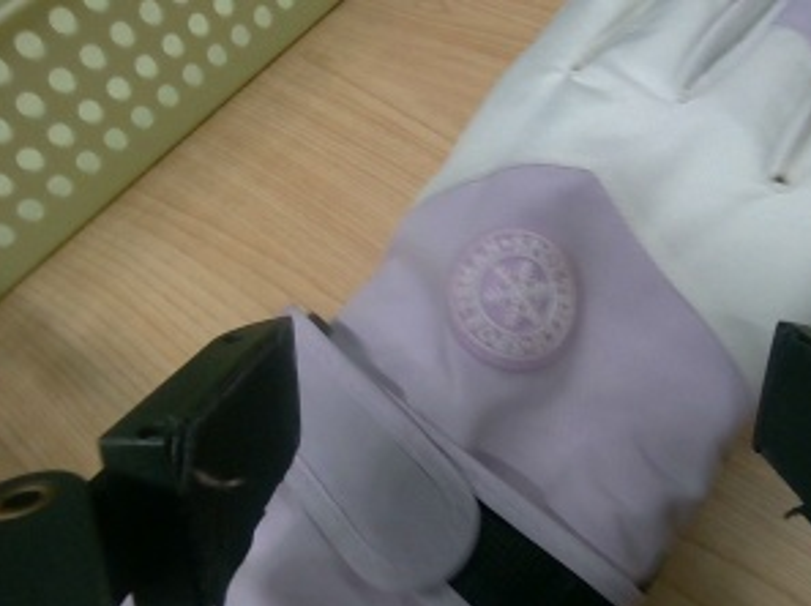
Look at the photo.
**Question:** Please say whether the round snowflake badge seen at (511, 279) appears left or right of the glove seen at (648, 214) in the photo.
**Answer:** left

**Question:** In the robot's view, is the round snowflake badge seen at (511, 279) narrower than 1.4 centimeters?
**Answer:** nope

